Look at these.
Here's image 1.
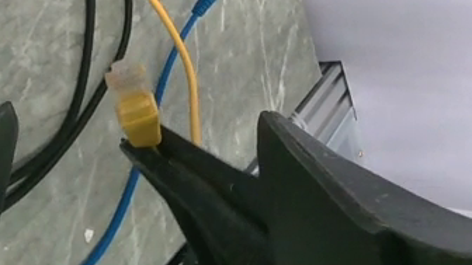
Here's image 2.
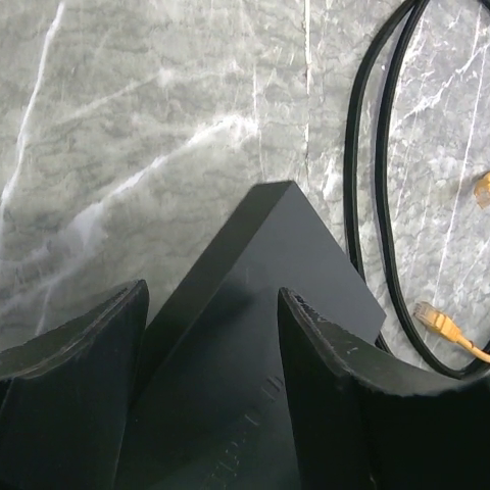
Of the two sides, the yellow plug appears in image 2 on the right.
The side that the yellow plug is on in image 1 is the left.
